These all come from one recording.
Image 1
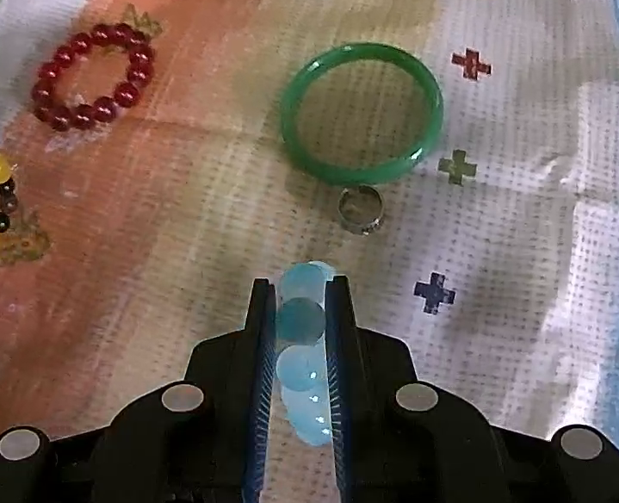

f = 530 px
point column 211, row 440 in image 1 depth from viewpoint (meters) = 0.08
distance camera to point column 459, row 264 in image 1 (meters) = 0.21
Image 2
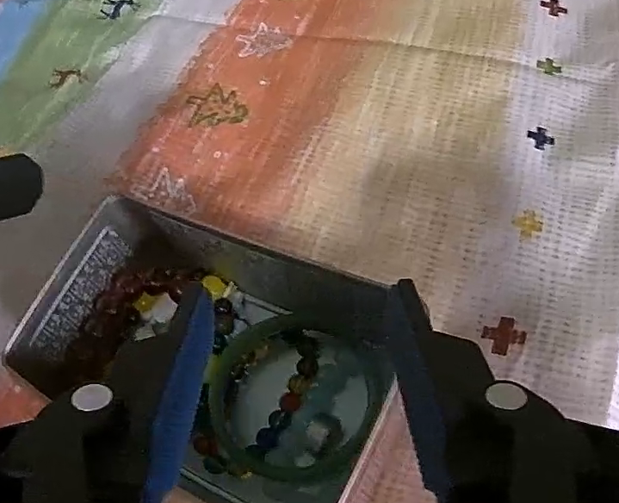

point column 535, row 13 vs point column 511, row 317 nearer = point column 511, row 317
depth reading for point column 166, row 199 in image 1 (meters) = 0.23
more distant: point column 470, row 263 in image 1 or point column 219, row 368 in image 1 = point column 470, row 263 in image 1
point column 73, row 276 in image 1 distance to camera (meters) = 0.22
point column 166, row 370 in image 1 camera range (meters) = 0.20
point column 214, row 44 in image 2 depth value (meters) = 0.35
